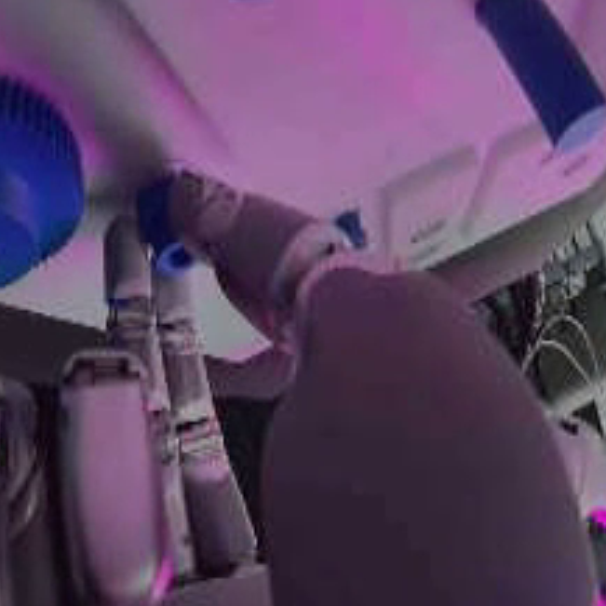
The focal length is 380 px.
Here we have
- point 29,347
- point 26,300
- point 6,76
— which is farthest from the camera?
point 29,347

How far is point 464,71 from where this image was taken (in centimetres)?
11.5

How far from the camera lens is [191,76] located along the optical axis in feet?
0.260

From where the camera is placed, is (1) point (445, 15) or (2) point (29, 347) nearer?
(1) point (445, 15)

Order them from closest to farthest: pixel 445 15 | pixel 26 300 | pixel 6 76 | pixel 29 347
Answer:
1. pixel 6 76
2. pixel 445 15
3. pixel 26 300
4. pixel 29 347

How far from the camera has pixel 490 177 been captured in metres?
0.196

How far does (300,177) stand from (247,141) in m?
0.040

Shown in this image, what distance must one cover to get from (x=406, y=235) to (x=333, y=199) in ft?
0.239

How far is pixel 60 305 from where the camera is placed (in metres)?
0.152

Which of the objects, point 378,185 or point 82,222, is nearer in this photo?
point 82,222

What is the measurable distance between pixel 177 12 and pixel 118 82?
27 mm

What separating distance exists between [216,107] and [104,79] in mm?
29

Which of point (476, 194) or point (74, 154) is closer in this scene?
point (74, 154)

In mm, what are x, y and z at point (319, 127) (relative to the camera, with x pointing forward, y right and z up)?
(120, 6, 46)

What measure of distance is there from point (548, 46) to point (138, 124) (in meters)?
0.105

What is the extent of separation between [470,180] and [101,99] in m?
0.178

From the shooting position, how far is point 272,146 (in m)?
0.117

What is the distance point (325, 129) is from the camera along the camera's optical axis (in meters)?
0.123

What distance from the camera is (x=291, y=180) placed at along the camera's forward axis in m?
0.145

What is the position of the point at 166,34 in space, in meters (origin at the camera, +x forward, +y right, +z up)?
(0.068, -0.027, 0.045)

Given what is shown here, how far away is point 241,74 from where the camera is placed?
0.086 meters

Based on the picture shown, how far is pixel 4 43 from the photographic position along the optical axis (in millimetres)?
58

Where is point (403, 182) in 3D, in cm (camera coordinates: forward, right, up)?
(18.0, 4.9, 4.7)
